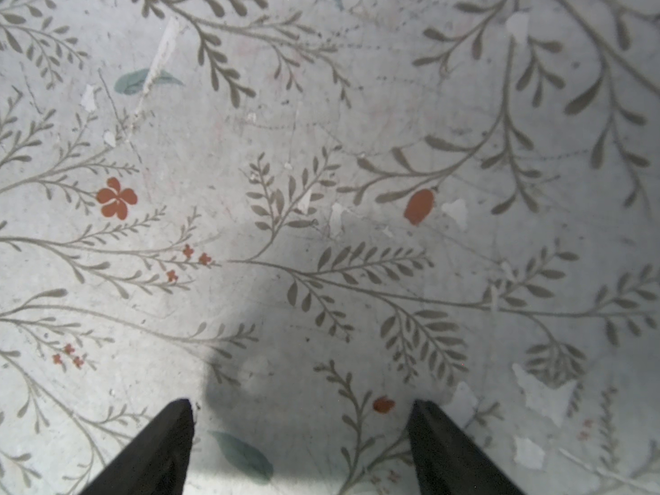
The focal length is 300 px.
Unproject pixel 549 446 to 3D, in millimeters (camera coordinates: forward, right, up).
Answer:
(100, 67, -57)

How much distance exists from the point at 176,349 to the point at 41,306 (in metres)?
0.06

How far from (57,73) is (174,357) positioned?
0.338 feet

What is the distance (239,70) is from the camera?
9.7 centimetres

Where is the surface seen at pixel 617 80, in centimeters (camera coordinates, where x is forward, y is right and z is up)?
(9.3, 8.2, 4.5)

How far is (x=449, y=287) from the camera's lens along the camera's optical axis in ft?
0.32

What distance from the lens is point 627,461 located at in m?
0.10

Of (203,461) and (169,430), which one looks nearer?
(169,430)

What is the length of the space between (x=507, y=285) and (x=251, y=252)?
0.08 meters

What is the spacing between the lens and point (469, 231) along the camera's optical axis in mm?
97

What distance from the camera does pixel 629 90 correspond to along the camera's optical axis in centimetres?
9.3

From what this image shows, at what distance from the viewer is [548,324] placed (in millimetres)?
98

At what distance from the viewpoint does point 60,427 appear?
0.349 feet

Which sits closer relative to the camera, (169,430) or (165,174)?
(169,430)

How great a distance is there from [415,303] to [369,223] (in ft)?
0.09

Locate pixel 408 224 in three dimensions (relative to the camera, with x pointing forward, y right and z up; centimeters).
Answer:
(9.8, 2.4, 0.7)

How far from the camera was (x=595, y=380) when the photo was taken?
9.8 cm

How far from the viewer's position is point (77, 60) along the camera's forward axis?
99mm

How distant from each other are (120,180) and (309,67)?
0.244 feet

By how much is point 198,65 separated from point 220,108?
1.5cm
